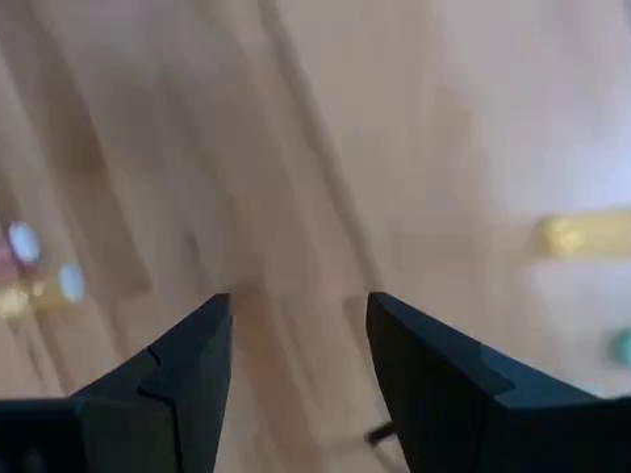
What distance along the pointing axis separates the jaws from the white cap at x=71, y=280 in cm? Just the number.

18.9

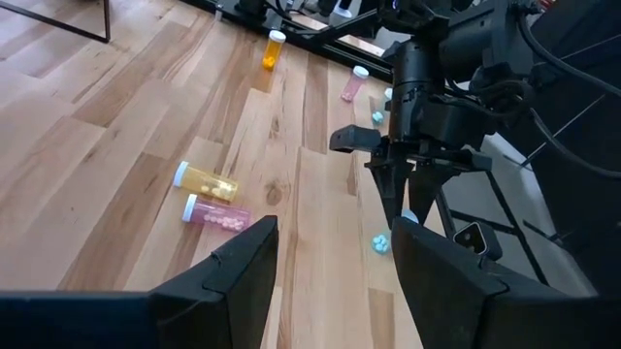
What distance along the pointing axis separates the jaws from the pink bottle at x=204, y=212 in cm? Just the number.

19.2

